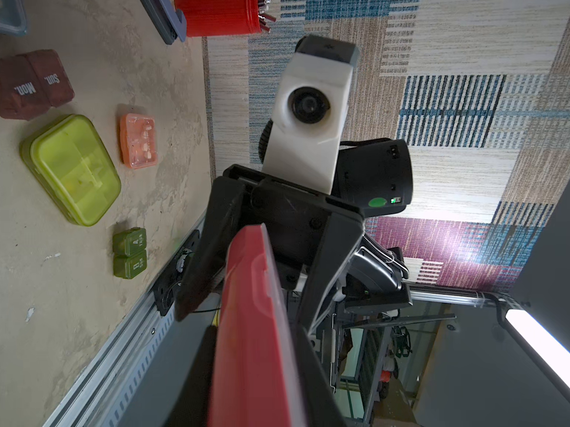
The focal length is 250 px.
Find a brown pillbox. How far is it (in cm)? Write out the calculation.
Location: (44, 61)
Endpoints: (39, 81), (63, 67)
Apparent size = √((63 − 39)² + (81 − 67)²) = 28 px
Real size ≈ 2.4 cm
Distance = focal length × real size ÷ apparent size = 250 × 2.4 ÷ 28 = 21.4 cm
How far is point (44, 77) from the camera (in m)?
0.202
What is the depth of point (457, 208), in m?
0.692
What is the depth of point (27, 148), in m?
0.208
